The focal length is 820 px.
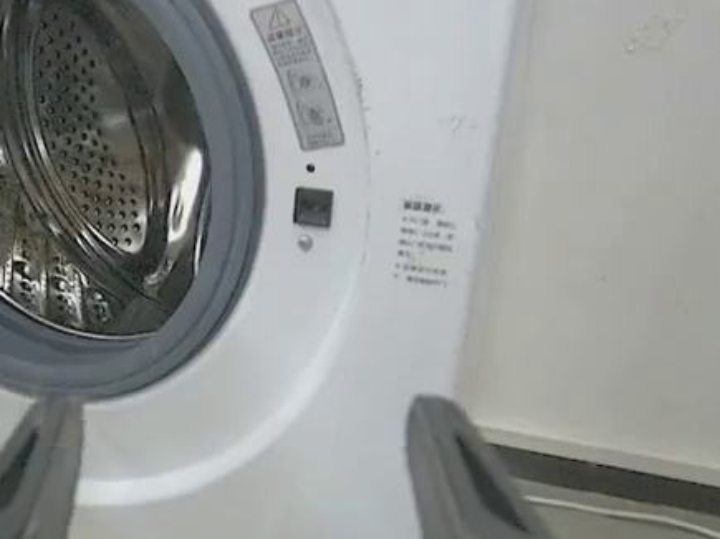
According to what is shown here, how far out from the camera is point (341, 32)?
0.437 m

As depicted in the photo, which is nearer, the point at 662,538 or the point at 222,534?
the point at 222,534

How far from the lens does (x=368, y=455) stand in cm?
50.5

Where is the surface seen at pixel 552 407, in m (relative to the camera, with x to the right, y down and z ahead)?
(0.237, 0.174, 1.063)

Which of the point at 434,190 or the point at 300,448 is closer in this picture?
the point at 434,190

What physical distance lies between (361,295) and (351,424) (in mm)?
85

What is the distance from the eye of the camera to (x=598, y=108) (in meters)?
0.948

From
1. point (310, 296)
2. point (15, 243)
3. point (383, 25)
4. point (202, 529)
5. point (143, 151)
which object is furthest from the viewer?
point (143, 151)

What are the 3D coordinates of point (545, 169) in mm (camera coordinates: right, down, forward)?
(202, -109, 978)

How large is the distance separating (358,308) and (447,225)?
6.9 centimetres

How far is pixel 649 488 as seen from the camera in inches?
41.87

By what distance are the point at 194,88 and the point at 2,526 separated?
419mm

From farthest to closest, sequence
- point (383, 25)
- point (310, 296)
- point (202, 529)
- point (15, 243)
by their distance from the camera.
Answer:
point (15, 243) → point (202, 529) → point (310, 296) → point (383, 25)

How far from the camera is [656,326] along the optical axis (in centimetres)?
100.4

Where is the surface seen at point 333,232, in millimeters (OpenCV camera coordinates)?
(-16, -22, 485)

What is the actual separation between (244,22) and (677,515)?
861mm

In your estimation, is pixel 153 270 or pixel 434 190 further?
pixel 153 270

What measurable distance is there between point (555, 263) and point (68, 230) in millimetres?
560

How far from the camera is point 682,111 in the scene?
932 mm

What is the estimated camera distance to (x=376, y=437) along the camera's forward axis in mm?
500

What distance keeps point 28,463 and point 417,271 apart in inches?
14.90

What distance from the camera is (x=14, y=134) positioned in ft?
2.585

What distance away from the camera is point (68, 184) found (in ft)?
2.940
